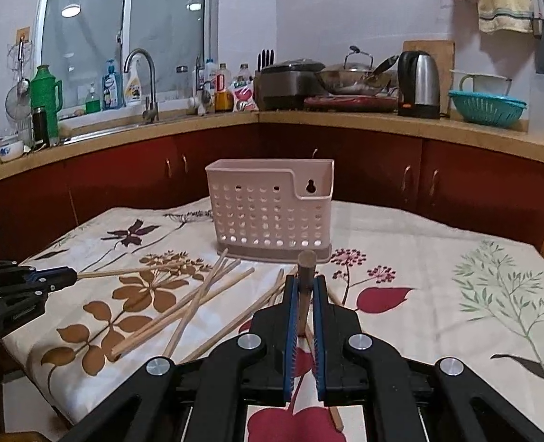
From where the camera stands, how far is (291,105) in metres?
1.21

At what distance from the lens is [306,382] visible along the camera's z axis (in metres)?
0.24

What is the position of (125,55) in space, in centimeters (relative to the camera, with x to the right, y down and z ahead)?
(-83.6, -88.6, 127.5)

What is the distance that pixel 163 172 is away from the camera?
0.98 metres

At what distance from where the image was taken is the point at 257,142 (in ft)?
3.97

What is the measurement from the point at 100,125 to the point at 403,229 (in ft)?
4.63

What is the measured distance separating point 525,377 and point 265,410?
0.27 metres

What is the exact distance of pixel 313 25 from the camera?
1.43 meters

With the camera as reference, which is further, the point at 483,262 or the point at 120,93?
the point at 120,93

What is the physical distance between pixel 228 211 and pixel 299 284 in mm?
329

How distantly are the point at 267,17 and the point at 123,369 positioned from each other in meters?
2.01

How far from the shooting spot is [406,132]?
679 millimetres

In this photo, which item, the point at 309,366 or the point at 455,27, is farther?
the point at 455,27

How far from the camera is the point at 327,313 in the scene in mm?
98

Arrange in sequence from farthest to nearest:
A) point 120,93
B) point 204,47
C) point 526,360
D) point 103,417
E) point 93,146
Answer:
point 204,47, point 120,93, point 93,146, point 526,360, point 103,417

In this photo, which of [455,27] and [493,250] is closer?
[493,250]

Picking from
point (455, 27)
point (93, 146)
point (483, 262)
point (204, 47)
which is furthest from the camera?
point (204, 47)

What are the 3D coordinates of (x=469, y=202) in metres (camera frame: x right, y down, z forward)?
(0.487, -0.043, 0.606)

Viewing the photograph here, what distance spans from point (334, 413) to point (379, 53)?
1465 millimetres

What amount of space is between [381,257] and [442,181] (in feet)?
1.22

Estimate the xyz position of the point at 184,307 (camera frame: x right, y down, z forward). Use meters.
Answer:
(-0.115, 0.111, 0.356)

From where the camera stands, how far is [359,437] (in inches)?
7.18

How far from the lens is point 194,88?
4.793ft
